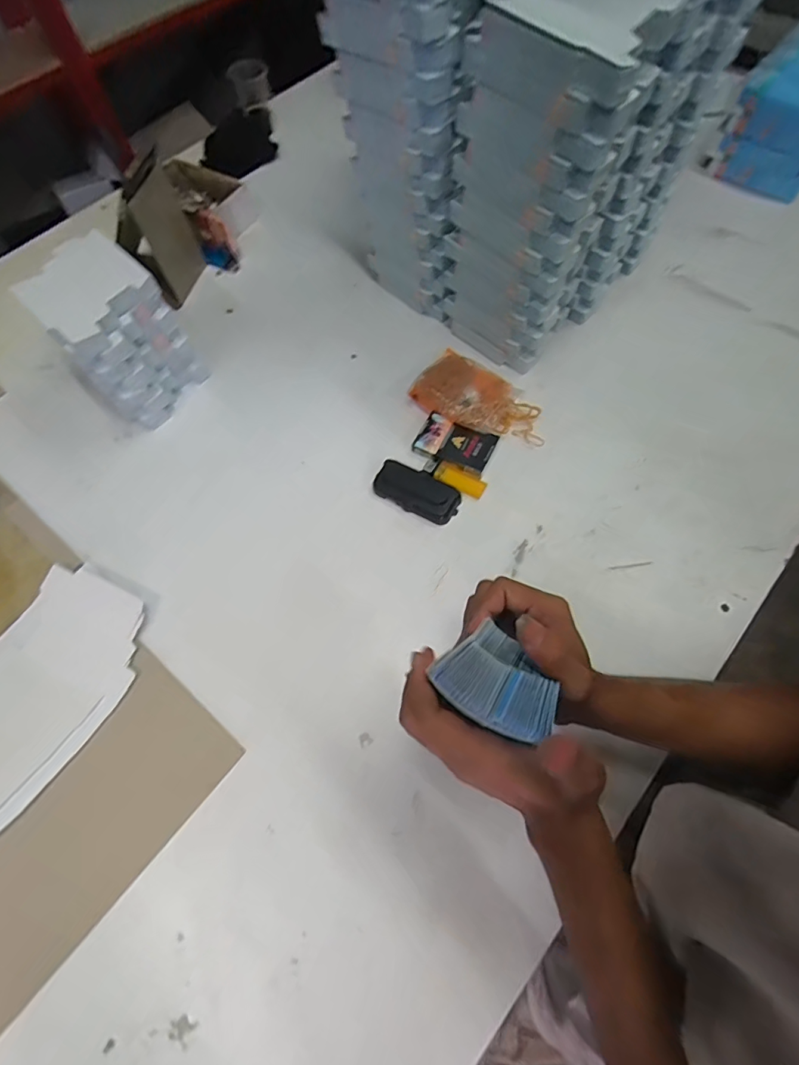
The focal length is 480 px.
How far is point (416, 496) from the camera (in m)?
0.588
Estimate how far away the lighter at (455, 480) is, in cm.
60.3
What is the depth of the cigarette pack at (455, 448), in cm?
61.8
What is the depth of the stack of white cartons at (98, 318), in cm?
61.5
